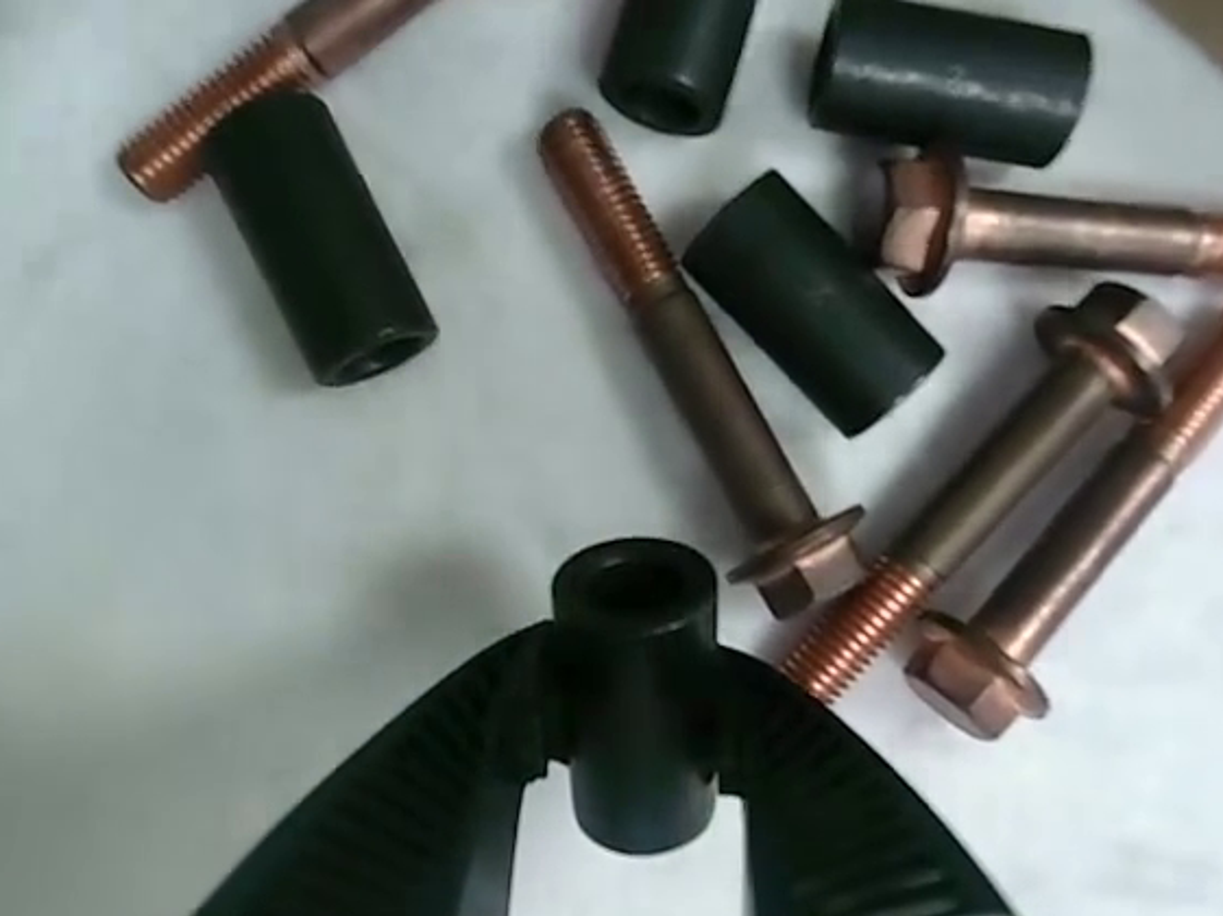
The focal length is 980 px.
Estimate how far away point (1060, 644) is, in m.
0.15
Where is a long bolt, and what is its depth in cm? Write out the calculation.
Pixel: (707, 360)
Edge pixels: (564, 205), (831, 594)
Apparent span = √((831 - 564)² + (594 - 205)²) = 472 px
Actual span ≈ 6.9 cm
Distance = focal length × actual span / apparent span = 980 × 6.9 / 472 = 14.3 cm
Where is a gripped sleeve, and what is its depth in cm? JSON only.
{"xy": [637, 596], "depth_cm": 12.5}
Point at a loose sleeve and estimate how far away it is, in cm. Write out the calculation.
Pixel: (805, 304)
Edge pixels: (722, 210), (902, 398)
Apparent span = √((902 - 722)² + (398 - 210)²) = 260 px
Actual span ≈ 3.5 cm
Distance = focal length × actual span / apparent span = 980 × 3.5 / 260 = 13.2 cm
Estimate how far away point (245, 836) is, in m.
0.14
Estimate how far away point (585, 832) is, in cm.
13.6
